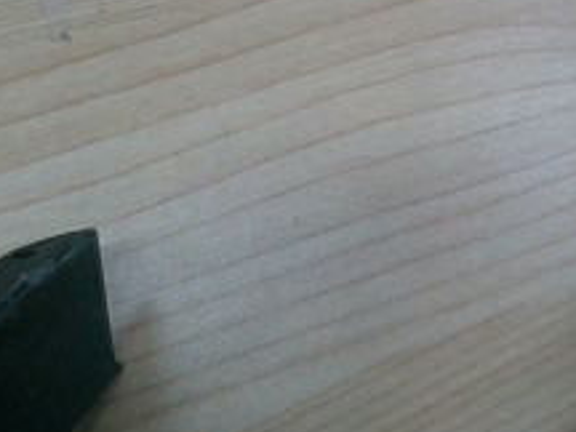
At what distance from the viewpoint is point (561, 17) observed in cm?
12.6

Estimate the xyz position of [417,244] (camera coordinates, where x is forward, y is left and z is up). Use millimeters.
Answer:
(104, -24, -5)

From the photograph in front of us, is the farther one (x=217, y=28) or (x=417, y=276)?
(x=217, y=28)

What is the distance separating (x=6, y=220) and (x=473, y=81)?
96 millimetres

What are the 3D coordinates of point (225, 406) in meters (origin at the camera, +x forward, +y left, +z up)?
(0.094, 0.010, -0.031)

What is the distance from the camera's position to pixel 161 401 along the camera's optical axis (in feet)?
0.312

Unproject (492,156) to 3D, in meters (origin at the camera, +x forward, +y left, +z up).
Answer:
(0.111, -0.040, 0.012)

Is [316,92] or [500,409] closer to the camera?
[500,409]

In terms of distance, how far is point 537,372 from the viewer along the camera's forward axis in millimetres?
92

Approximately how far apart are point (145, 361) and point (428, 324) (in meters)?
0.048

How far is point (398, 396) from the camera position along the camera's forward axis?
92 mm

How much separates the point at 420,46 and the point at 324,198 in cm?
4.3

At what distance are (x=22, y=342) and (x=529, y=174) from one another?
90mm

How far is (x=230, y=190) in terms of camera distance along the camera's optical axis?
0.112 meters

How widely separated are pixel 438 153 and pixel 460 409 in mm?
49

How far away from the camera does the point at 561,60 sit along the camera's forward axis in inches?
4.75

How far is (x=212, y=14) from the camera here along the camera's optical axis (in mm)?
132

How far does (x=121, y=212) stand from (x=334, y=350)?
0.156 feet

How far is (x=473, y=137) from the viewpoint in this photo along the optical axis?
4.46 inches

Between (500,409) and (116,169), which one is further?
(116,169)

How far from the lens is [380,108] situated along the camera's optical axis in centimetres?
11.8
